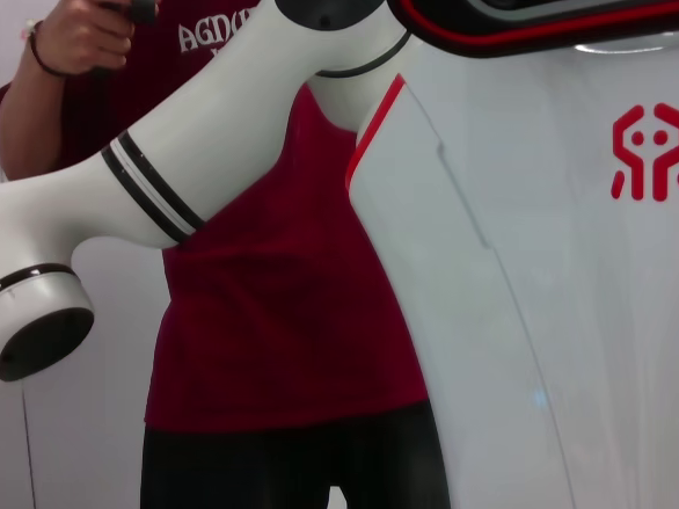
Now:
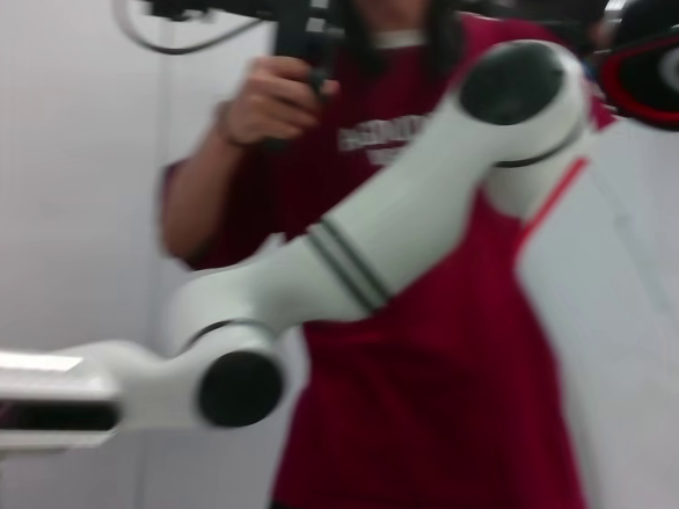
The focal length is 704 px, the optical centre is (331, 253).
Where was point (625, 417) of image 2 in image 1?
[465, 355]
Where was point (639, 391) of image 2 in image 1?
[475, 328]
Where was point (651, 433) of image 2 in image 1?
[490, 369]
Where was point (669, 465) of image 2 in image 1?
[508, 401]
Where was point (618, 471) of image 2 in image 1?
[463, 406]
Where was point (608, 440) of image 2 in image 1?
[452, 376]
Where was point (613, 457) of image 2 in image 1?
[458, 392]
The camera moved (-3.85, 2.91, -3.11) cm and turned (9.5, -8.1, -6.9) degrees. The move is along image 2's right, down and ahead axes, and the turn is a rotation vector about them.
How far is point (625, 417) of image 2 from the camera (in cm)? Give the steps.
Same point in image 1: (465, 355)
Lens distortion: small
With the camera's turn undone = (465, 355) rotated by (-9.5, 8.1, 6.9) degrees = (558, 508)
Parallax in y = 508 − 417 = 91 px
Pixels from centre = 508 − 253 = 255 px
Depth = (focal length × move down − pixels from centre × move ahead) / parallax = (704 × 2.91 − 255 × (-3.11)) / 91 = (2048.64 − (-793.05)) / 91 = 2841.69 / 91 = 31.2 cm
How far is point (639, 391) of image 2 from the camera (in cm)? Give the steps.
Same point in image 1: (475, 328)
Lens distortion: small
With the camera's turn undone = (475, 328) rotated by (-9.5, 8.1, 6.9) degrees = (571, 479)
Parallax in y = 479 − 391 = 88 px
Pixels from centre = 479 − 253 = 226 px
Depth = (focal length × move down − pixels from centre × move ahead) / parallax = (704 × 2.91 − 226 × (-3.11)) / 88 = (2048.64 − (-702.86)) / 88 = 2751.5 / 88 = 31.3 cm
